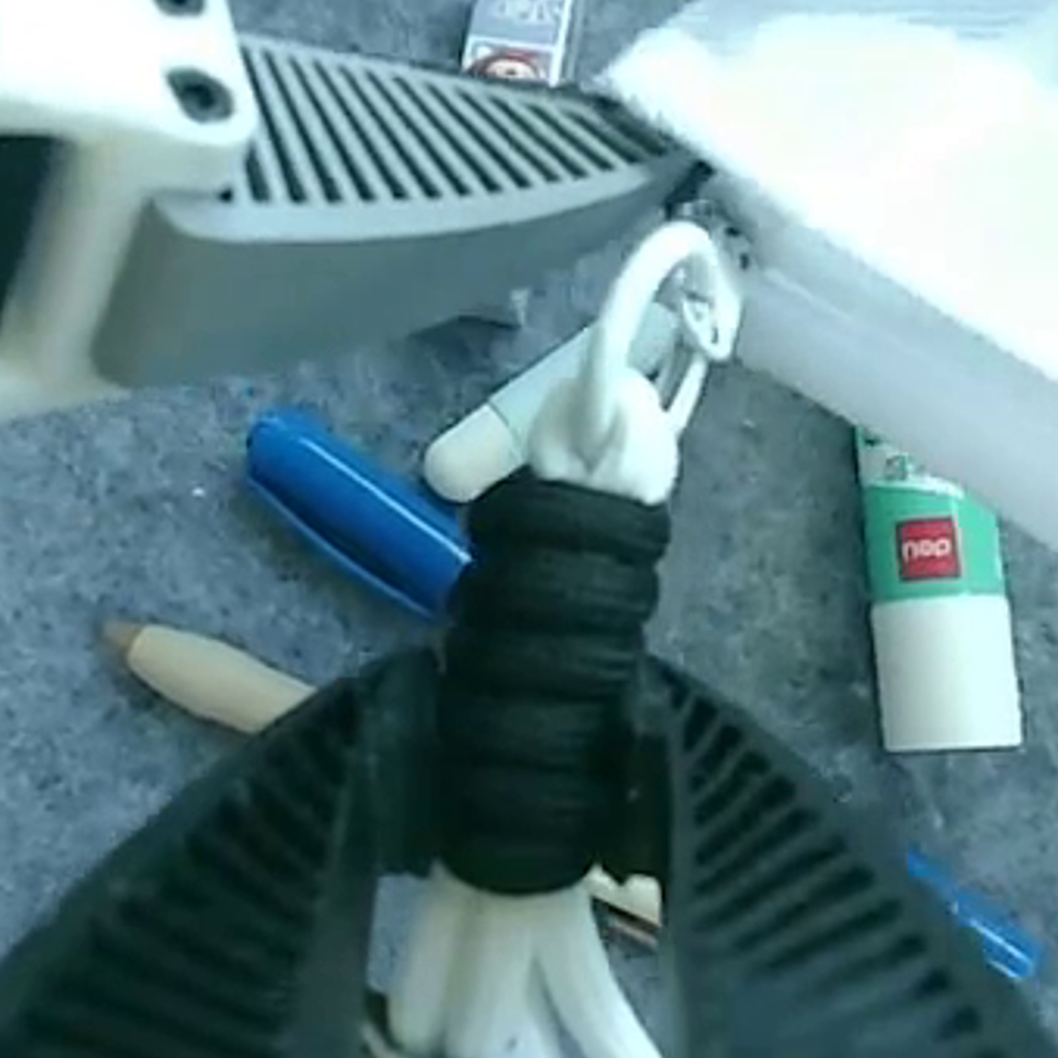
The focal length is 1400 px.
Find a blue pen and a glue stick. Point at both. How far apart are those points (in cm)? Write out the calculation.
Blue pen: pixel (357, 510), depth ≈ 21.3 cm
Glue stick: pixel (934, 597), depth ≈ 20.0 cm
Gap across the image ≈ 8.5 cm
Depth gap = 21.3 − 20.0 = 1.3 cm
Total distance = √(gap across the image² + depth gap²) = √(8.5² + 1.3²) = 8.6 cm
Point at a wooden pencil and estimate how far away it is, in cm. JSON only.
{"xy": [223, 678], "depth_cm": 20.9}
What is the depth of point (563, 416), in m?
0.123
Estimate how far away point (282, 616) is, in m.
0.219
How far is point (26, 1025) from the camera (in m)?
0.080
